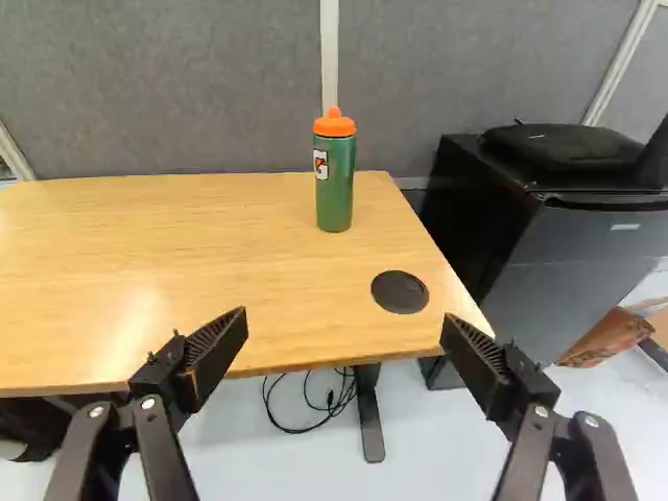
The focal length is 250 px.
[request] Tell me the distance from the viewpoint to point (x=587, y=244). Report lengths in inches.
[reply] about 21.1 inches
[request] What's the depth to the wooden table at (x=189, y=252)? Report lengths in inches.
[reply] about 18.5 inches
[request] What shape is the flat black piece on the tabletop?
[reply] It is round, like a disc.
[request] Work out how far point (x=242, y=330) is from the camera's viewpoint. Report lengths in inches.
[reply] about 6.9 inches
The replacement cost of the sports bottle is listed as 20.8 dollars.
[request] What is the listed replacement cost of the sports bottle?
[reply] 20.8 dollars
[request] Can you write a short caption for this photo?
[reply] A sports bottle stands on a wooden table in front of grey panels.
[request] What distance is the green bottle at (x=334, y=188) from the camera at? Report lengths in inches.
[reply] about 18.3 inches
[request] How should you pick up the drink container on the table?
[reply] Grip its sides and keep it upright.
